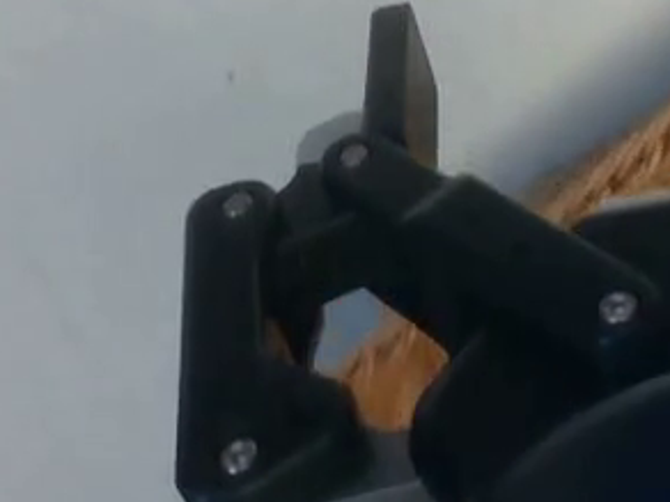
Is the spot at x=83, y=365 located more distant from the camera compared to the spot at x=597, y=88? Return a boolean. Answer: True
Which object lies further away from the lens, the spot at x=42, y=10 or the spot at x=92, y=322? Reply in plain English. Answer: The spot at x=92, y=322 is further away.
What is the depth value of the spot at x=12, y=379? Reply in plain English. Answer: I'd estimate 67.2 centimeters.
